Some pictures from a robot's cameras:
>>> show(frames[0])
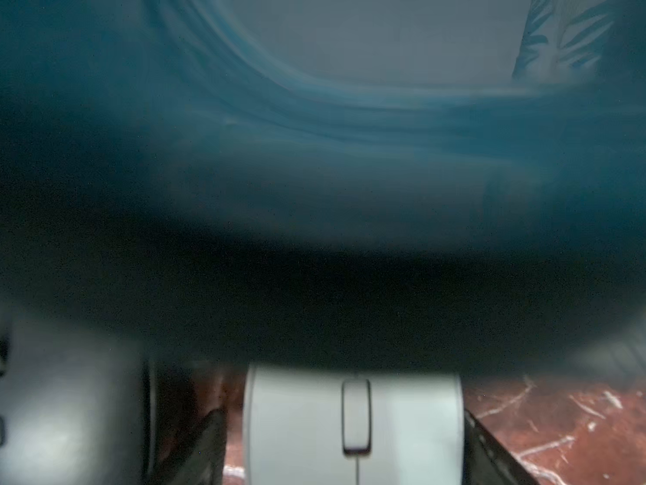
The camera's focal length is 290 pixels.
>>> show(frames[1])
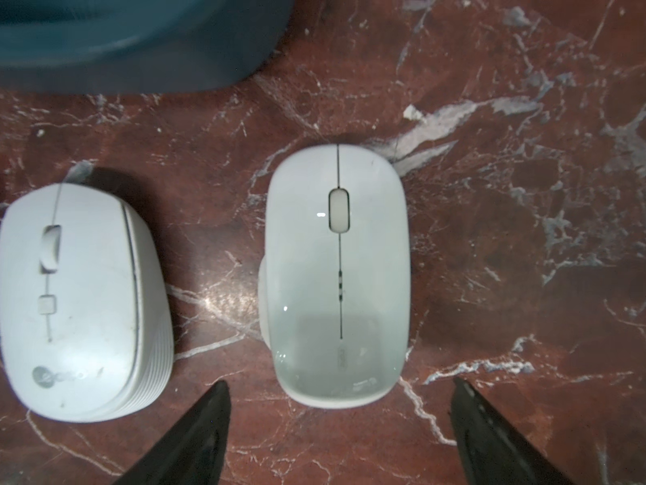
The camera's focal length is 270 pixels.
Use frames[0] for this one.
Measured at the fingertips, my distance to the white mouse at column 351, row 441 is 0.028 m.
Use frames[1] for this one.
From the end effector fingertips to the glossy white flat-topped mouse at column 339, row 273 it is 0.040 m.
